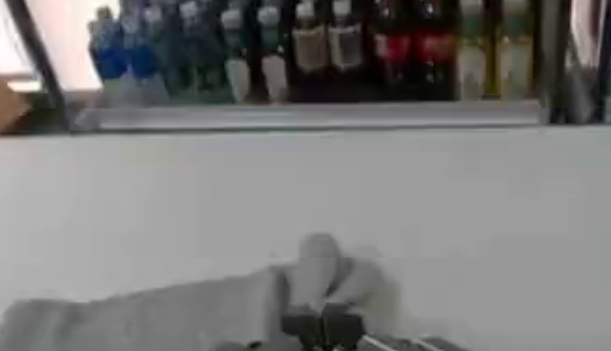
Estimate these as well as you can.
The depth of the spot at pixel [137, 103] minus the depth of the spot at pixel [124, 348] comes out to 1073 mm.
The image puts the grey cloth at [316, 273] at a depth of 245 mm.
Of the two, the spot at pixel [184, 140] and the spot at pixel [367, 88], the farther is the spot at pixel [367, 88].
